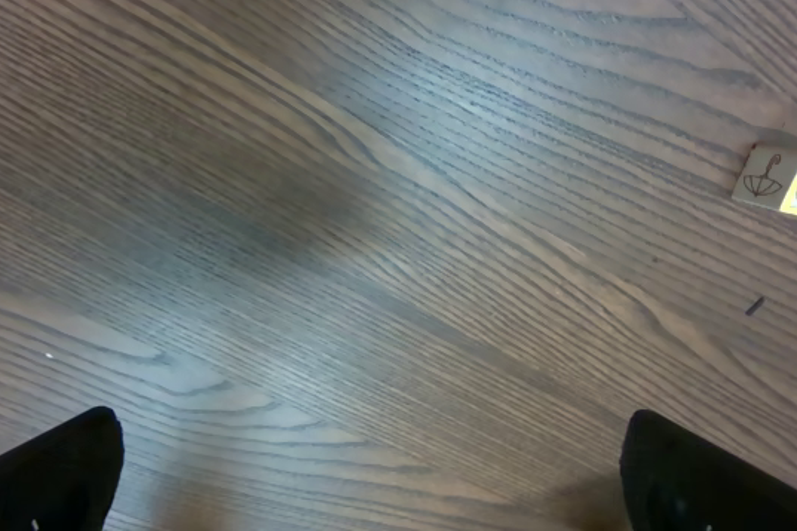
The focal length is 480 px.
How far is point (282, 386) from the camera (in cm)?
28.2
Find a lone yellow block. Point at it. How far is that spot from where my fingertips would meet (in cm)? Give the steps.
Where the fingertips would meet: at (360, 436), depth: about 9.5 cm
Lone yellow block: at (794, 181), depth: about 22.9 cm
Ahead = object depth - fingertip depth = 22.9 - 9.5 = 13.4 cm
Right of the fingertips: about 20.8 cm
Down from the fingertips: about -7.4 cm
Straight-line distance = sqrt(ahead^2 + right^2 + down^2) = sqrt(13.4^2 + 20.8^2 + (-7.4)^2) = 25.8 cm
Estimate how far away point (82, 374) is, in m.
0.268
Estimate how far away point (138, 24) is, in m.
0.211
